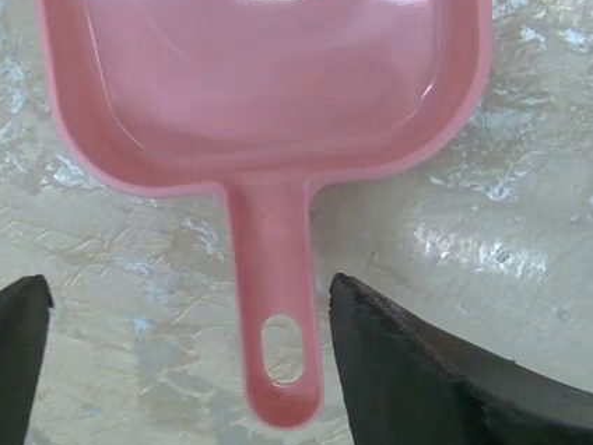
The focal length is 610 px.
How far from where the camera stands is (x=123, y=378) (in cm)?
26.4

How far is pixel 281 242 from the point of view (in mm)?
202

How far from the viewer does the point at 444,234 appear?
0.758ft

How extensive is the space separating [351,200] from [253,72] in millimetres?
59

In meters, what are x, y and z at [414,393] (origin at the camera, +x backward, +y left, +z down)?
(-0.095, -0.017, 0.025)

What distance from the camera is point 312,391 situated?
205 millimetres

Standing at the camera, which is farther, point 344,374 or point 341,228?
point 341,228

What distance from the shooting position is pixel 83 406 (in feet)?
0.890

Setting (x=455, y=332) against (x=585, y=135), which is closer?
(x=585, y=135)

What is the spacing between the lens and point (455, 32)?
20.8 centimetres

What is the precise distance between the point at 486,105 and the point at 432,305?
75mm

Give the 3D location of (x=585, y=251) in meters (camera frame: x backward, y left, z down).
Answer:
(-0.229, -0.098, 0.010)

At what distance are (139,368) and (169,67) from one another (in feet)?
0.430

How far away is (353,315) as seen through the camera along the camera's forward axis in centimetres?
12.9

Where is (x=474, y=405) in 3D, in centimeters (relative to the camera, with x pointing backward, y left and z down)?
(-8.0, -2.1, 2.3)

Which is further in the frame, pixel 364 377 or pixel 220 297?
pixel 220 297

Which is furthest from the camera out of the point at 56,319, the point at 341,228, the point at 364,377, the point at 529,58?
the point at 56,319

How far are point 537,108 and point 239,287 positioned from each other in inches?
4.51

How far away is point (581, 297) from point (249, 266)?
0.120 meters

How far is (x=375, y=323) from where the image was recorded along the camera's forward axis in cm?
11.5

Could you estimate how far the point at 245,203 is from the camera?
0.200 metres

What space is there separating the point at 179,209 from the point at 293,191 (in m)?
0.060

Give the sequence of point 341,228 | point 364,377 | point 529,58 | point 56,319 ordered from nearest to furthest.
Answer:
point 364,377 < point 529,58 < point 341,228 < point 56,319
